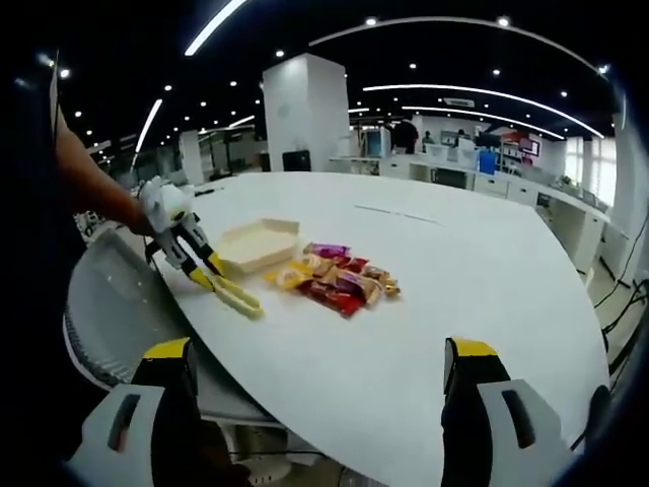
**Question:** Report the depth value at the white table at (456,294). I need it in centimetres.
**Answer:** Around 27.8 centimetres

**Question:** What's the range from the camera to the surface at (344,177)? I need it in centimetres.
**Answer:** Around 124.3 centimetres

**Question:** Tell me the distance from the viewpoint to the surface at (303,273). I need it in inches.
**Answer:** Around 13.0 inches

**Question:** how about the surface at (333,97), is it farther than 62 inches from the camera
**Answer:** Yes

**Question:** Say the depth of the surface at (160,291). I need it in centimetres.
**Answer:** Around 34.0 centimetres

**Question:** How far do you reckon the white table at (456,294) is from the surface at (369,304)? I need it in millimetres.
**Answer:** Around 143 millimetres

